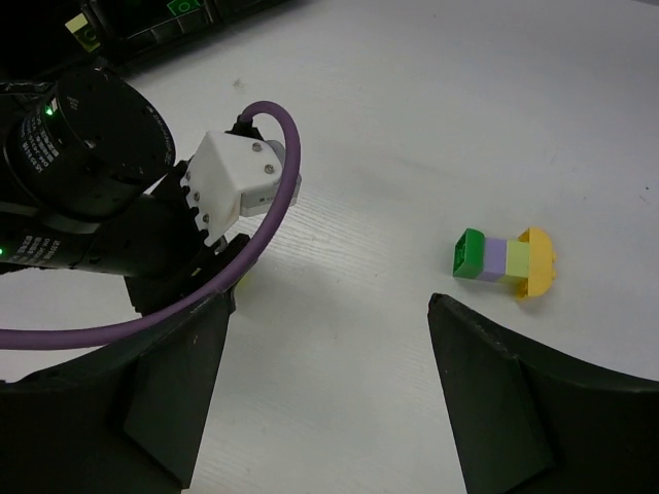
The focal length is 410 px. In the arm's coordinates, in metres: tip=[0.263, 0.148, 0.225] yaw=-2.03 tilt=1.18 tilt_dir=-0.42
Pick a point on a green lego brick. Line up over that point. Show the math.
Green lego brick: pixel (470, 247)
Spot straight below the gripper: (350, 348)
Error right in the image ≈ 0.101 m
Error up in the image ≈ 0.077 m
Image right, in the arm's axes = (cos(yaw), sin(yaw)) = (cos(-2.03), sin(-2.03)) = (-0.443, -0.896)
Image up, in the arm's axes = (-sin(yaw), cos(yaw)) = (0.896, -0.443)
Move = error right × image right + error up × image up = 0.101 × (-0.443, -0.896) + 0.077 × (0.896, -0.443) = (0.024, -0.125) m
Target = tip + move = (0.263, 0.148) + (0.024, -0.125) = (0.287, 0.023) m
Length of the move = √(0.024² + (-0.125)²) = 0.127 m
Lined up before moving (within 0.02 m)? 0.127 ≥ 0.02, so no
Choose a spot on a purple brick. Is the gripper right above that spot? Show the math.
Purple brick: pixel (495, 246)
Spot straight below the gripper: (350, 348)
Error right in the image ≈ 0.126 m
Error up in the image ≈ 0.081 m
Image right, in the arm's axes = (cos(yaw), sin(yaw)) = (cos(-2.03), sin(-2.03)) = (-0.443, -0.896)
Image up, in the arm's axes = (-sin(yaw), cos(yaw)) = (0.896, -0.443)
Move = error right × image right + error up × image up = 0.126 × (-0.443, -0.896) + 0.081 × (0.896, -0.443) = (0.017, -0.149) m
Target = tip + move = (0.263, 0.148) + (0.017, -0.149) = (0.280, -0.001) m
Length of the move = √(0.017² + (-0.149)²) = 0.150 m
Lined up (within 0.02 m)? 0.150 ≥ 0.02, so no
